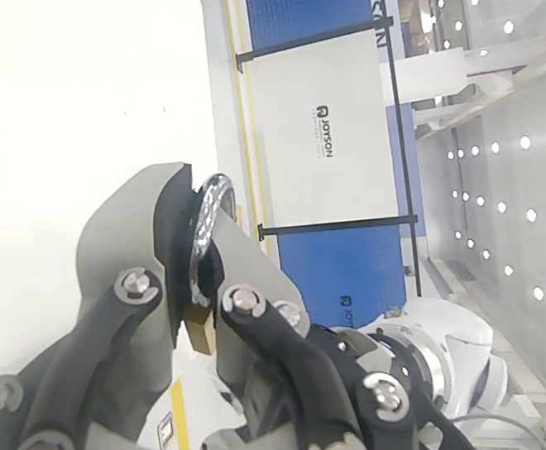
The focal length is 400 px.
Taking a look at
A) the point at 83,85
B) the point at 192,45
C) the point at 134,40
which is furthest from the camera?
the point at 192,45

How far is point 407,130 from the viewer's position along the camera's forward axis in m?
3.412

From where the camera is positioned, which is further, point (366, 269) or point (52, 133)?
point (366, 269)

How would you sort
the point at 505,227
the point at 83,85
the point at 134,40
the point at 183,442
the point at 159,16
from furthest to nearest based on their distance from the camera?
1. the point at 505,227
2. the point at 183,442
3. the point at 159,16
4. the point at 134,40
5. the point at 83,85

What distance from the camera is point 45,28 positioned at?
1.005 feet

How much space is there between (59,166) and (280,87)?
314.2 centimetres

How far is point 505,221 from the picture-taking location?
20.996 feet

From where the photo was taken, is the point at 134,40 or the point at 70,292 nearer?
the point at 70,292

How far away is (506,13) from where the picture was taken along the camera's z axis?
4899 millimetres

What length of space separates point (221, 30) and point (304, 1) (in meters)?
0.693

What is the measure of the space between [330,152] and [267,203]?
2.187ft

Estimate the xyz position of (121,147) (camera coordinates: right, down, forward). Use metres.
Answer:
(-0.166, -0.085, 0.415)

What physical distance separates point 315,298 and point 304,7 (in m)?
2.369

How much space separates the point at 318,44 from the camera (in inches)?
123.73

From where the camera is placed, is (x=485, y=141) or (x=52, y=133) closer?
(x=52, y=133)

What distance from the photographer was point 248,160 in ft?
11.143

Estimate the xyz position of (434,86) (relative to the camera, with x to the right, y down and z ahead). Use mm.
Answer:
(1899, -1640, 4930)

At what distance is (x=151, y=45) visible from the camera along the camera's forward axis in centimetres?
49.7

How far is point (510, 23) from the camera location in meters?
4.882

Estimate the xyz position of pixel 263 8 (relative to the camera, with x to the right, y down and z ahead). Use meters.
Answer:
(-0.066, -1.775, 3.178)

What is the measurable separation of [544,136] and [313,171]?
11.991 ft

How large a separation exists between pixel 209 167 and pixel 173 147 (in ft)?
0.491

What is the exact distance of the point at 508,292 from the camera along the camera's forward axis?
6414mm
